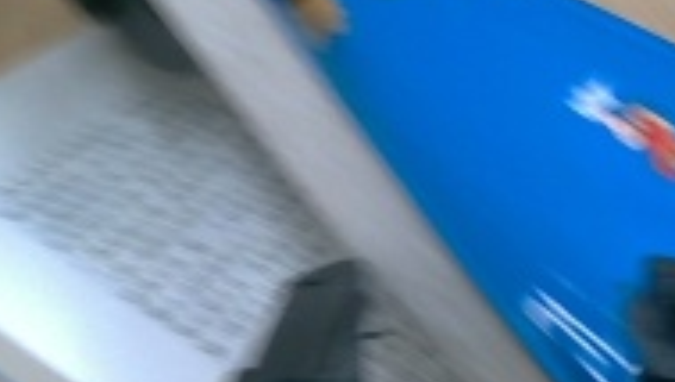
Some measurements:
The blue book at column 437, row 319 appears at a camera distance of 0.129 meters.
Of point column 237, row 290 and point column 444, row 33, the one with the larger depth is point column 444, row 33.
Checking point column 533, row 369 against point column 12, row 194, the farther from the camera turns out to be point column 12, row 194.
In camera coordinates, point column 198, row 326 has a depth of 0.163 meters.
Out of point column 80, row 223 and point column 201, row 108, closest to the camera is point column 80, row 223.
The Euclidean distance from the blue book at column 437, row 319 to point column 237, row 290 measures 0.056 meters.
